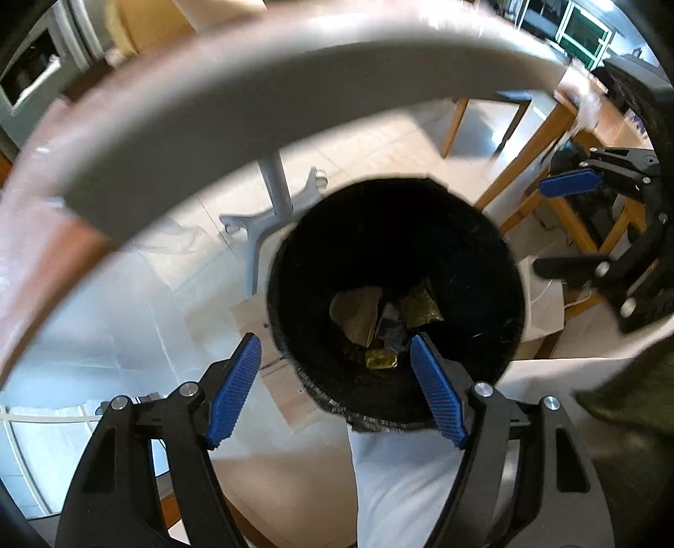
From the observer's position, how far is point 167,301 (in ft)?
1.736

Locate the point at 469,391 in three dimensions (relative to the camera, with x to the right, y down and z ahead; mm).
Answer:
(45, 38, 72)

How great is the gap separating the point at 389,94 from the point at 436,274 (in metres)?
0.277

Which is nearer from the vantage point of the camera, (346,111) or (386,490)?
(346,111)

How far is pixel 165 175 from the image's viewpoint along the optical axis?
0.054m

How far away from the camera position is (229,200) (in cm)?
101.6

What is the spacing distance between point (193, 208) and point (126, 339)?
77.6 centimetres

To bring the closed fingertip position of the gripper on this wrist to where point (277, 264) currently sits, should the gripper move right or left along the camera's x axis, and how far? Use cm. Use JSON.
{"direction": "left", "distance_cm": 4.6}

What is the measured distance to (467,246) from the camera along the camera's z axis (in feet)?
0.855

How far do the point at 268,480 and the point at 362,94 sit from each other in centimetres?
102.3

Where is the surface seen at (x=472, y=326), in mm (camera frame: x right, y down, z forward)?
(159, 58, 263)

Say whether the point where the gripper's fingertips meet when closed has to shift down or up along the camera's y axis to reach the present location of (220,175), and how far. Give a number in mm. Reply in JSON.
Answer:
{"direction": "up", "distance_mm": 64}

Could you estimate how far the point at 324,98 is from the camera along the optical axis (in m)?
0.063

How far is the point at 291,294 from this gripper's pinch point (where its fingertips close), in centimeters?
9.9

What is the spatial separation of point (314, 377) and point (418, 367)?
0.110 metres

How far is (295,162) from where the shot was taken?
1.091 meters

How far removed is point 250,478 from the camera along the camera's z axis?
680 millimetres

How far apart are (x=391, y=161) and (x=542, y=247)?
34.43 inches

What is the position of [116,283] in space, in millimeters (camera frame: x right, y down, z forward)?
(-420, 14, 368)

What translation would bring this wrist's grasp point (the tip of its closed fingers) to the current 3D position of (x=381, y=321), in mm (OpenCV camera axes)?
(72, 35, 257)

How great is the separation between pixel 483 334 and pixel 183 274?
3.309 ft

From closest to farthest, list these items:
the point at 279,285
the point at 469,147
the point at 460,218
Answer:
the point at 279,285, the point at 460,218, the point at 469,147

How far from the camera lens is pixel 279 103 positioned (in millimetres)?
57

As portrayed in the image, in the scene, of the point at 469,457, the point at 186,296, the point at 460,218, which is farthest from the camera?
the point at 186,296

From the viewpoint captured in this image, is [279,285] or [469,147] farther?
[469,147]

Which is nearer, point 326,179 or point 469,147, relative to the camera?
point 326,179

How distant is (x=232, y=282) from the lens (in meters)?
0.896
